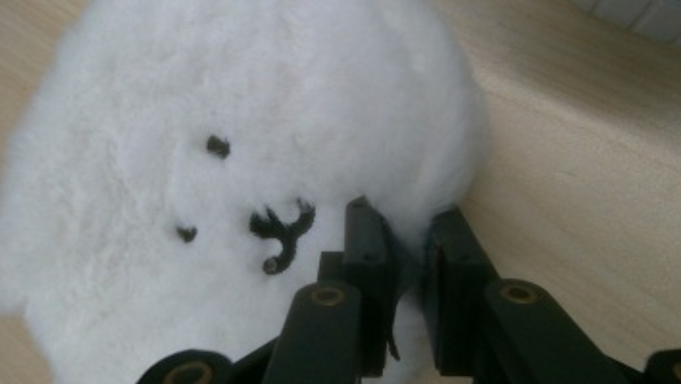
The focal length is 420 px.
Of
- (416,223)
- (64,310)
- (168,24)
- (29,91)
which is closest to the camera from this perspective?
(416,223)

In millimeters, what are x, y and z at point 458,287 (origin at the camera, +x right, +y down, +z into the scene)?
(21, 17, 73)

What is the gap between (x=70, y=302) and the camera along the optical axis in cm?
14.4

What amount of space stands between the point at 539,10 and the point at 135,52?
0.112m

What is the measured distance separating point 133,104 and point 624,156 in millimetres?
136

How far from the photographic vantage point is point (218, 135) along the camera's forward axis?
0.375 ft

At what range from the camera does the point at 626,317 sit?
0.104 metres

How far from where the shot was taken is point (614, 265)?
0.104m

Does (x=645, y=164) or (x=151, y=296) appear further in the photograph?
(x=151, y=296)

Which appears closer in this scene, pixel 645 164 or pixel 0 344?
pixel 645 164

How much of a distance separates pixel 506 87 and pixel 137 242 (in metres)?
0.117

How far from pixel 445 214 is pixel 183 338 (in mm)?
82

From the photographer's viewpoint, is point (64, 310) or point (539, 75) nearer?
point (539, 75)

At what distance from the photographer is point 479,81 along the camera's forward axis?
0.344ft

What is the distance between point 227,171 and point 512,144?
0.253 ft

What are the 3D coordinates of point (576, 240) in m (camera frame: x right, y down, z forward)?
(0.062, 0.013, 0.107)

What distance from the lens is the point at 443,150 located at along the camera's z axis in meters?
0.091

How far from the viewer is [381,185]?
0.095 m

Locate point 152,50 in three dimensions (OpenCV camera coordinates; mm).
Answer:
(-53, -40, 120)

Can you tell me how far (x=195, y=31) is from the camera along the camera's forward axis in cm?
11.3

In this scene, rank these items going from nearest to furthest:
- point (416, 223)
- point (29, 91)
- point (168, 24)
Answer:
point (416, 223) → point (168, 24) → point (29, 91)

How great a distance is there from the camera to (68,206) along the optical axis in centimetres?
13.9

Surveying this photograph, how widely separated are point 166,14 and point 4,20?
10.8 cm
